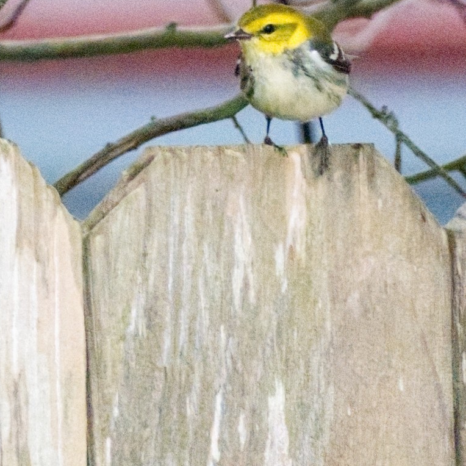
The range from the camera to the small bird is 658mm.
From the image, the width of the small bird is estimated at 41mm.
